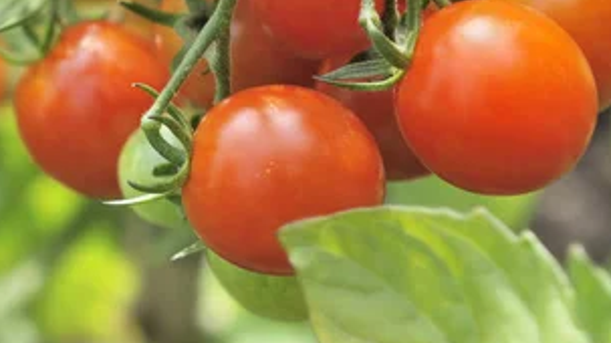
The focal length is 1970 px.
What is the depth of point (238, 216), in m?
0.30
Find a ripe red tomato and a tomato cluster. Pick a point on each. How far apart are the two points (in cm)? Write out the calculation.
Ripe red tomato: pixel (275, 170), depth ≈ 29.7 cm
Tomato cluster: pixel (303, 31), depth ≈ 30.6 cm
Gap across the image ≈ 2.2 cm
Depth gap = 30.6 - 29.7 = 0.9 cm
Straight-line distance = √(gap across the image² + depth gap²) = √(2.2² + 0.9²) = 2.4 cm
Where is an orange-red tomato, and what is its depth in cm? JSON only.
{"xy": [497, 97], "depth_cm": 29.0}
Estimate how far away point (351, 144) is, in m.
0.30
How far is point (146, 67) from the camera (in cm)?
33.6
